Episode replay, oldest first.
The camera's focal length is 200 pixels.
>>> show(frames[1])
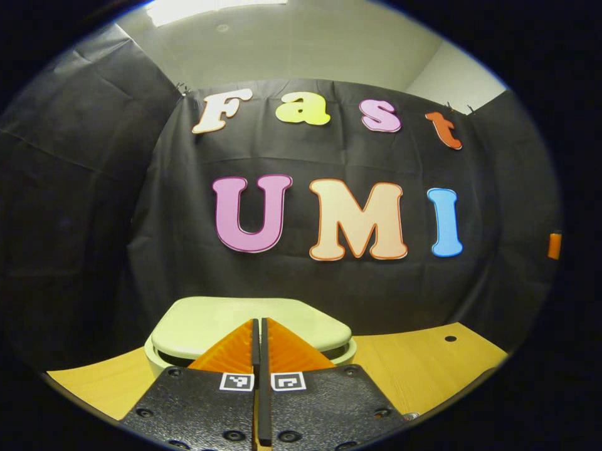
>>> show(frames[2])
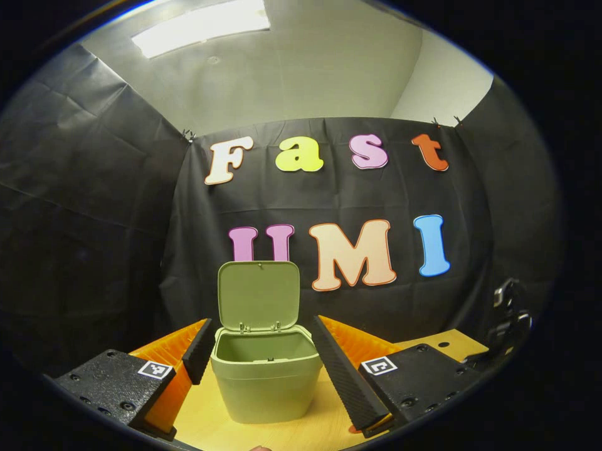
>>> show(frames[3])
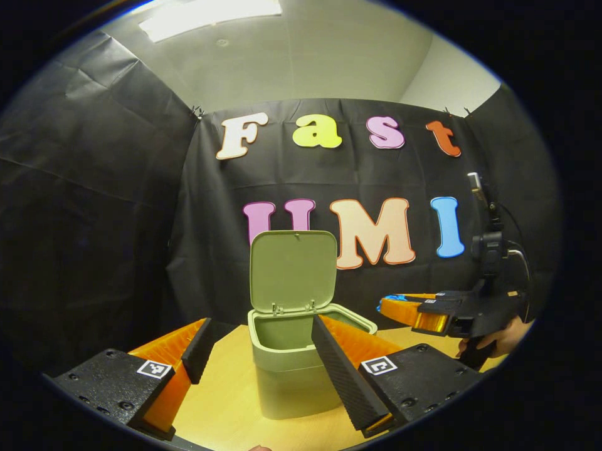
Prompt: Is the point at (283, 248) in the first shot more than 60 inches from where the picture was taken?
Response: nope

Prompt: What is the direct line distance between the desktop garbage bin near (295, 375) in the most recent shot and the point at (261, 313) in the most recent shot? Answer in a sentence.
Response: The segment joining the desktop garbage bin near (295, 375) in the most recent shot and the point at (261, 313) in the most recent shot has a length of 7.0 inches.

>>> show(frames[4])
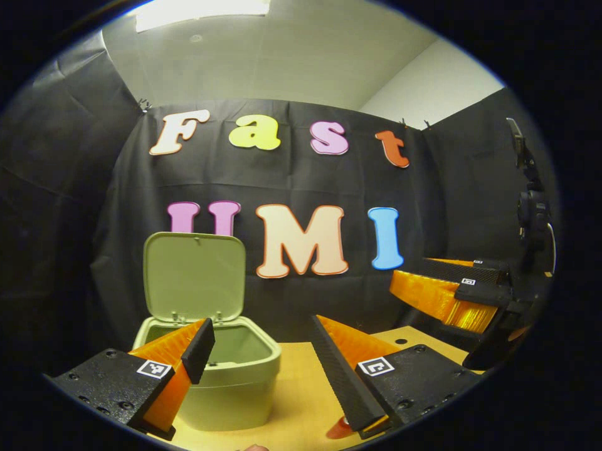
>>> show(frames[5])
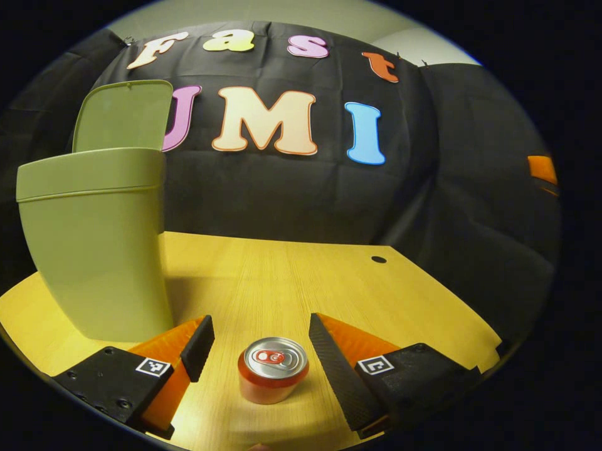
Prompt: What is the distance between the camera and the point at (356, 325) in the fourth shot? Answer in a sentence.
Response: Seen from the camera, the point at (356, 325) in the fourth shot lies at a depth of 28.7 inches.

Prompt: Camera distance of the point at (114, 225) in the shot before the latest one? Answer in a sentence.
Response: The depth of the point at (114, 225) in the shot before the latest one is 21.7 inches.

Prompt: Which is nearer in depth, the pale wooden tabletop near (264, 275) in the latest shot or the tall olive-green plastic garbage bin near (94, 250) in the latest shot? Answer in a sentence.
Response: Comparing how far the pale wooden tabletop near (264, 275) in the latest shot and the tall olive-green plastic garbage bin near (94, 250) in the latest shot are from the camera, the nearer is the tall olive-green plastic garbage bin.

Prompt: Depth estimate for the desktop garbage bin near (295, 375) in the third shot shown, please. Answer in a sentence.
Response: The distance between the camera and the desktop garbage bin near (295, 375) in the third shot shown comes out to 7.9 inches.

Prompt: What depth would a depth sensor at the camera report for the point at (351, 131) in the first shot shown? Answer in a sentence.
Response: The point at (351, 131) in the first shot shown appears at a camera distance of 27.6 inches.

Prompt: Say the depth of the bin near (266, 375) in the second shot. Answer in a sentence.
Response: In camera coordinates, the bin near (266, 375) in the second shot has a depth of 8.6 inches.

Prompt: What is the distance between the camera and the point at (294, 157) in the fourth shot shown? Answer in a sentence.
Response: The distance between the lens and the point at (294, 157) in the fourth shot shown is 31.3 inches.

